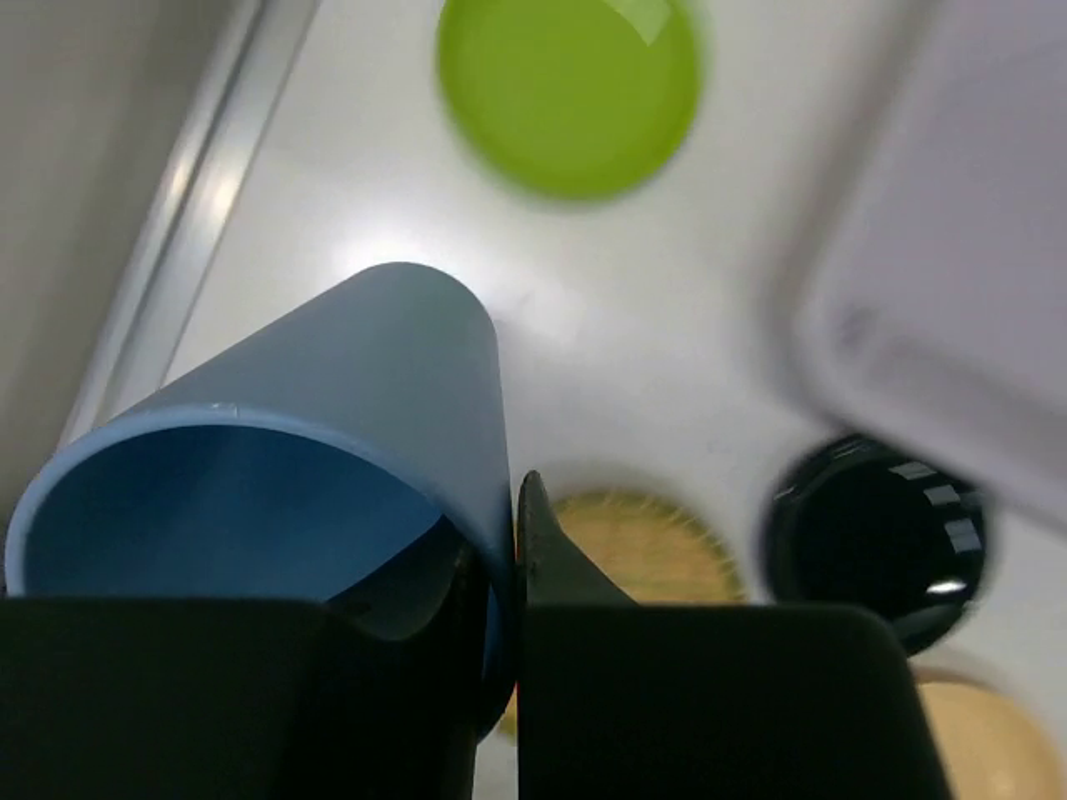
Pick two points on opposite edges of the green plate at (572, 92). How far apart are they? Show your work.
Actual size ≈ 14.1 cm
Edges: (445, 99), (697, 99)
Size in the image = 697 - 445 = 252 px
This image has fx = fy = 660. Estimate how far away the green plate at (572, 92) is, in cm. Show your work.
Depth = focal length × actual size / size in the image = 660 × 14.1 / 252 = 36.9 cm
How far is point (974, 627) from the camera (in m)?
0.42
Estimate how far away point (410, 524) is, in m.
0.17
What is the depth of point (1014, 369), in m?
0.40
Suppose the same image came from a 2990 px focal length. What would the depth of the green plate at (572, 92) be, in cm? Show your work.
Depth = focal length × actual size / size in the image = 2990 × 14.1 / 252 = 167.3 cm
